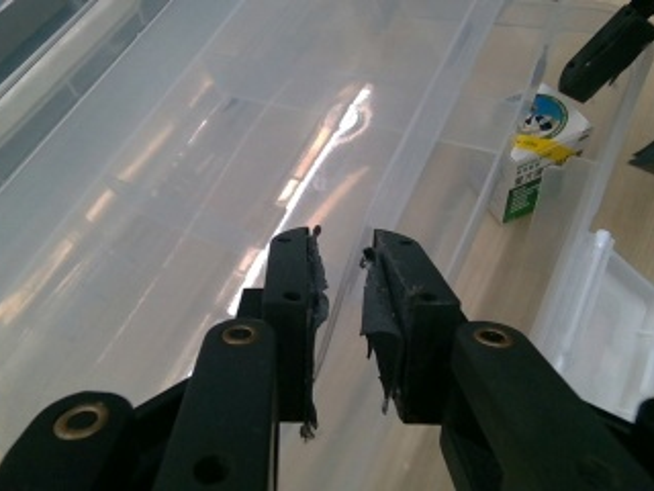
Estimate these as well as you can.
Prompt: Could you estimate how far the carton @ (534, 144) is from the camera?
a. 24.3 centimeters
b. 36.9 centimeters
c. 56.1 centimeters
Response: a. 24.3 centimeters

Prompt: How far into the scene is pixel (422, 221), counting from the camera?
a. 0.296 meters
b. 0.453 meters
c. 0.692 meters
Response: a. 0.296 meters

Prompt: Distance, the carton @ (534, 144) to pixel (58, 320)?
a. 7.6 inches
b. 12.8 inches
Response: b. 12.8 inches

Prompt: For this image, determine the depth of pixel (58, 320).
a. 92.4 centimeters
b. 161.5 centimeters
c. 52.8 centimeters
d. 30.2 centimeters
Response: d. 30.2 centimeters

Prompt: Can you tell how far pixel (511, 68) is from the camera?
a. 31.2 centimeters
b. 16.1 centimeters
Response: a. 31.2 centimeters

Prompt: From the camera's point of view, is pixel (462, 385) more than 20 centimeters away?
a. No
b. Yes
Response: a. No

